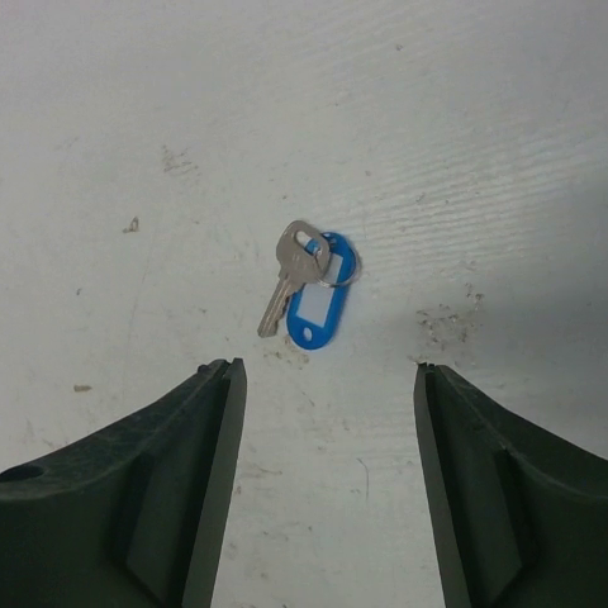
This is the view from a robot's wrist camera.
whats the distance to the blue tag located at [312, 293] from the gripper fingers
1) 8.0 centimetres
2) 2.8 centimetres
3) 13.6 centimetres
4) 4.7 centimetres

1

